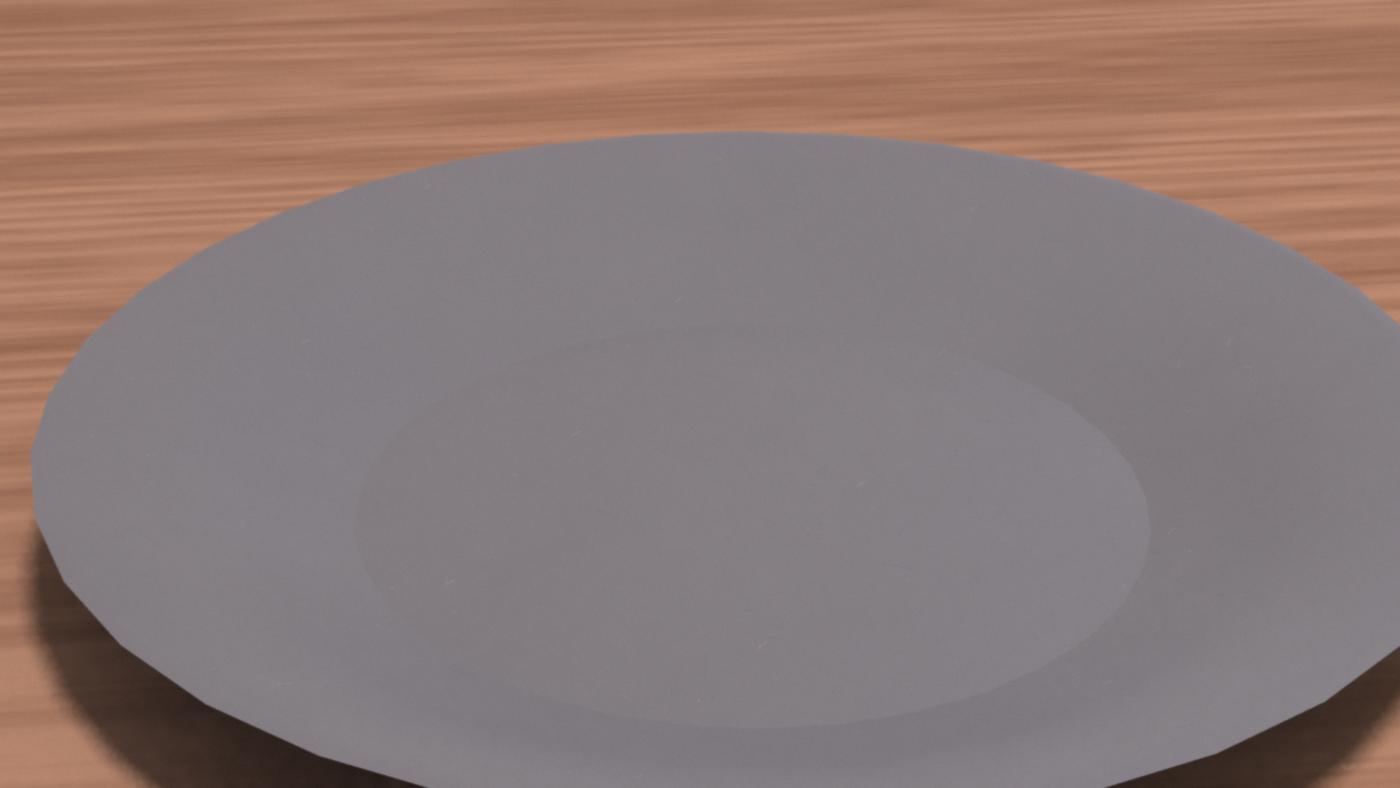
the plate at (x=740, y=471) depth estimate = 411 millimetres
closer: the point at (x=1301, y=470) or the point at (x=1042, y=760) = The point at (x=1042, y=760)
measured depth of the point at (x=809, y=595) = 377 millimetres
